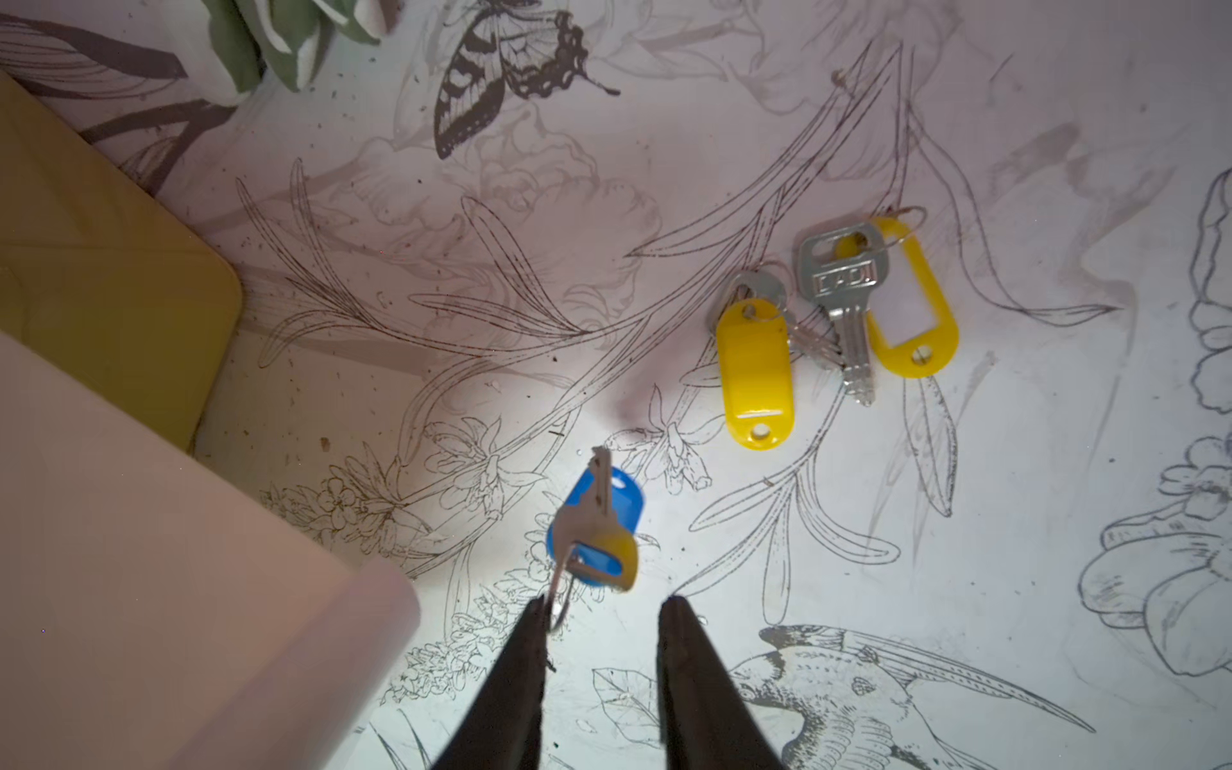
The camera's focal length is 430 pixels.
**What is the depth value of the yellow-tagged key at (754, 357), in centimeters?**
About 14.2 cm.

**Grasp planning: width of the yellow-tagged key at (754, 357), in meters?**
The yellow-tagged key at (754, 357): about 0.022 m.

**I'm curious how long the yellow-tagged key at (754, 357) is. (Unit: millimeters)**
It's 48 mm long.

